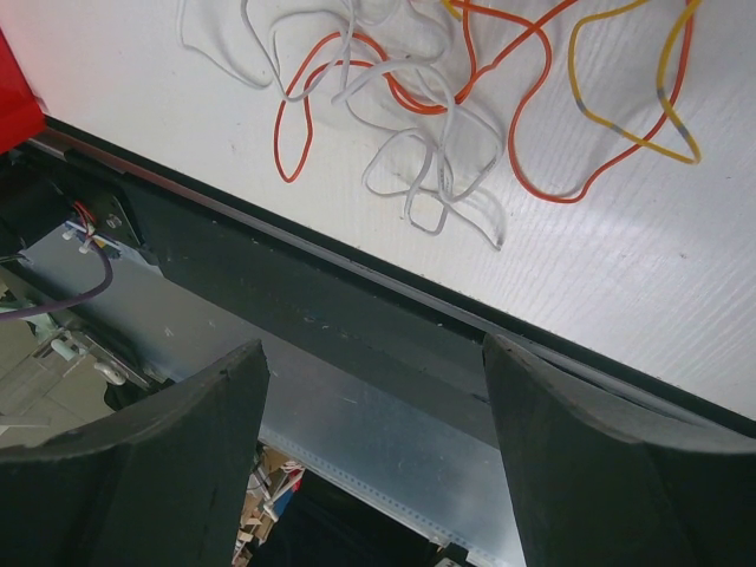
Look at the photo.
The side of the gripper that the red plastic bin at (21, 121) is on is the left.
